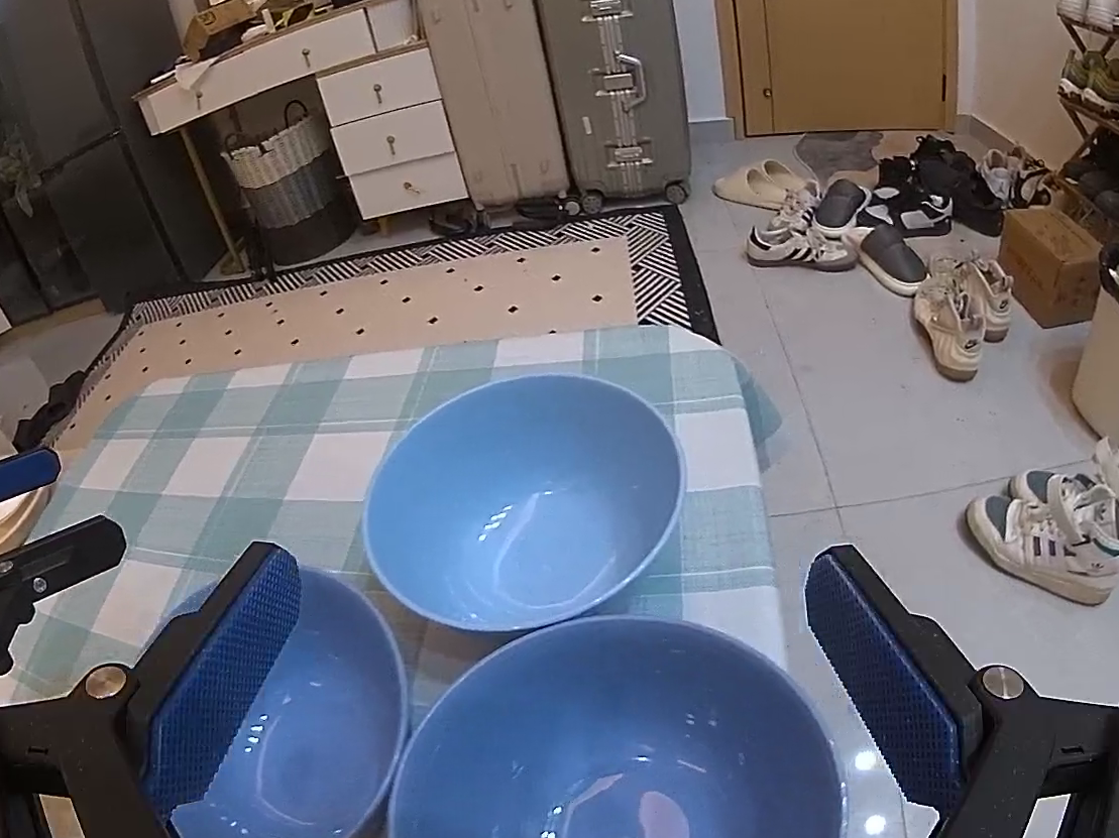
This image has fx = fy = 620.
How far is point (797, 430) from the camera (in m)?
1.170
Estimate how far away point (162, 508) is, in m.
0.541
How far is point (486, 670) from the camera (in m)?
0.273
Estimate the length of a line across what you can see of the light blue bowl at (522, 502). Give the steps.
Physical size ≈ 19.4 cm
Edges: (365, 531), (684, 475)
Size in pixels = √((684 − 365)² + (531 − 475)²) = 324 px
